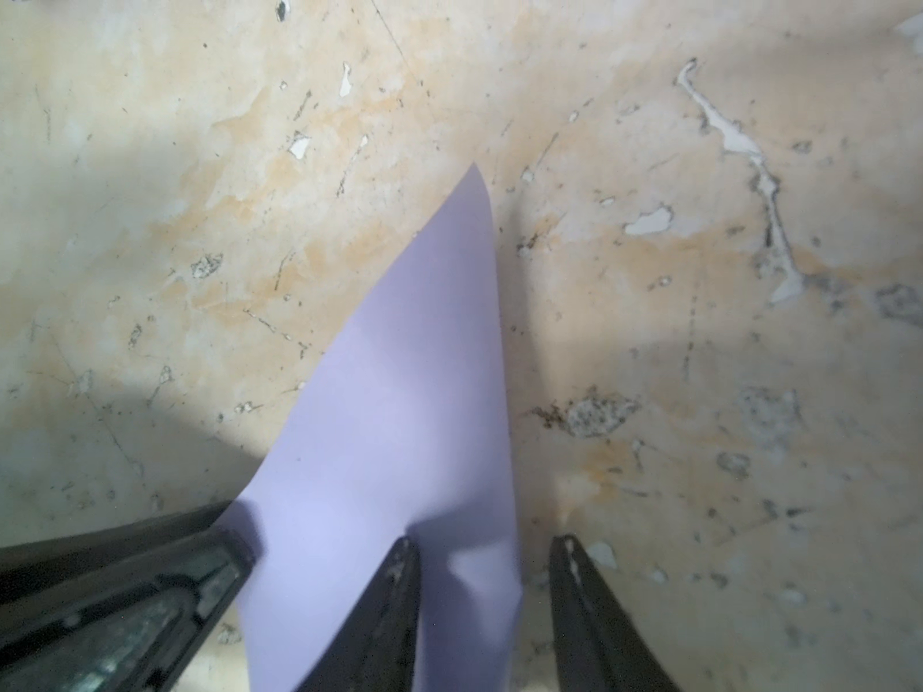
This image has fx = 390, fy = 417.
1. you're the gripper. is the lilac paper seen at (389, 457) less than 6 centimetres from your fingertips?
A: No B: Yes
B
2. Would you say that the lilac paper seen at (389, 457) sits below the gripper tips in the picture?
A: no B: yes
A
